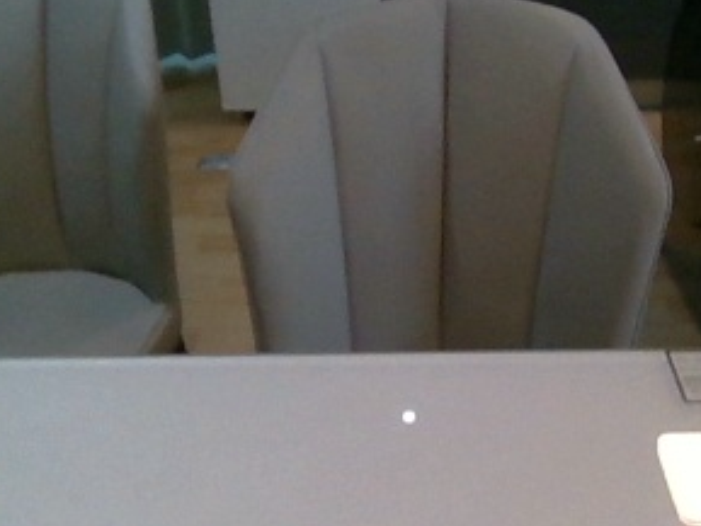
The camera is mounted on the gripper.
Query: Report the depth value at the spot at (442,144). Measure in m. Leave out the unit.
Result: 1.039
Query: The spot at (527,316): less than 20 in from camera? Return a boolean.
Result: False
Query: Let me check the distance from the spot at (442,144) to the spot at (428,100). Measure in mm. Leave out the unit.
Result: 47
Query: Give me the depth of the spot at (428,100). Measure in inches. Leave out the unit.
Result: 40.8
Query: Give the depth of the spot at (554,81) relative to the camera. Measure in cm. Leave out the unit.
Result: 101.1
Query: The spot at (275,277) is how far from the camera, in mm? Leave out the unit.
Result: 995
